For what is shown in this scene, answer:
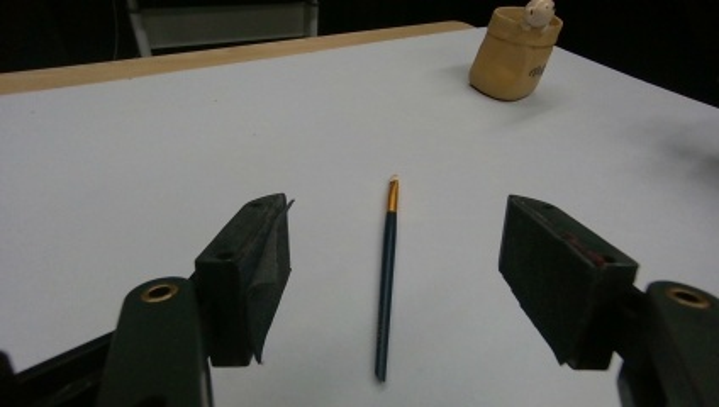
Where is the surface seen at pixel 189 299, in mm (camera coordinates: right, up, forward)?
(-31, -17, 66)

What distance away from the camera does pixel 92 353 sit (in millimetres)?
62

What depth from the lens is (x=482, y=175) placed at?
0.299 metres

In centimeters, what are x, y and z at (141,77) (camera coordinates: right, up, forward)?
(-23.5, 13.7, 39.3)

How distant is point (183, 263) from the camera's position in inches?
7.96

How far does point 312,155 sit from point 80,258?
163 mm

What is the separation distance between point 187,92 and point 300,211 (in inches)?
7.57

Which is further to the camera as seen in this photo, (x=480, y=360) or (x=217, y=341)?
(x=480, y=360)

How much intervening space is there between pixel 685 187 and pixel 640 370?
35.2 cm

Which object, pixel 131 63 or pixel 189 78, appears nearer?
pixel 189 78

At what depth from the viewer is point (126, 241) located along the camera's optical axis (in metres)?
0.208

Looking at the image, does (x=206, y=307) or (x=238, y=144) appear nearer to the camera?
(x=206, y=307)

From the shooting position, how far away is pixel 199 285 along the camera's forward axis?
0.070 meters

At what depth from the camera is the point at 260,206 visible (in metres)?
0.094

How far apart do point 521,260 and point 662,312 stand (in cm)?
3.4

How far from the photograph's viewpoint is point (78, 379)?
0.061 m

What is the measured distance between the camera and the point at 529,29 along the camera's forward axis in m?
0.358

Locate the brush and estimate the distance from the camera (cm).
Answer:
[387, 275], 20.8 cm
